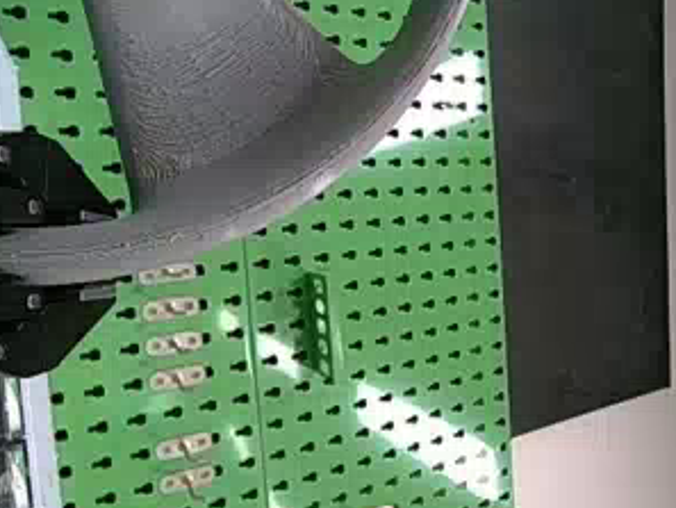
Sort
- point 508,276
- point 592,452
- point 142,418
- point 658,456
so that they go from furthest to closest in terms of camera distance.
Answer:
point 658,456
point 592,452
point 508,276
point 142,418

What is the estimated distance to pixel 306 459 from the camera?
77.0 centimetres

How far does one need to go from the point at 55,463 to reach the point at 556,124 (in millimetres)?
1113

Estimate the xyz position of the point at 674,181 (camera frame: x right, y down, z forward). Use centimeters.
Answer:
(85.4, -18.5, 127.9)

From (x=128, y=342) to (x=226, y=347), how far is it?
0.136 m

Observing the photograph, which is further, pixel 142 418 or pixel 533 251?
pixel 533 251

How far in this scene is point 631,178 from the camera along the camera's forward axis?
3.959ft

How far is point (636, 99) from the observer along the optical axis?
1.209 metres

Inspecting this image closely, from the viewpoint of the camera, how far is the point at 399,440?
844 mm

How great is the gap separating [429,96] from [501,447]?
66.5 cm

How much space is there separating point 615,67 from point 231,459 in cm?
118.7

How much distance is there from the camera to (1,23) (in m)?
0.586

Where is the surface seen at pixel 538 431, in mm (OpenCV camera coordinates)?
(434, 386, 1082)

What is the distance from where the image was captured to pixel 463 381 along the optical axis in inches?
35.53

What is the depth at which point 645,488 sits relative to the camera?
1.255m

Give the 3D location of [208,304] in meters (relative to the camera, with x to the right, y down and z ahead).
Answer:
(-0.188, 0.072, 0.703)

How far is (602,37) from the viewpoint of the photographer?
1150 millimetres

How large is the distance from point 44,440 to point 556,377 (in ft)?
3.267

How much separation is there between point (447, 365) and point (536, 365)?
30.2cm

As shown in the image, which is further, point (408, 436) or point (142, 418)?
point (408, 436)

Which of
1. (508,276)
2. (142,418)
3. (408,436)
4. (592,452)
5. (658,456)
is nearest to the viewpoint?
(142,418)

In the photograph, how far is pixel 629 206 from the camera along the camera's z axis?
1.203 meters

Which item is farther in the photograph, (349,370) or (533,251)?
(533,251)
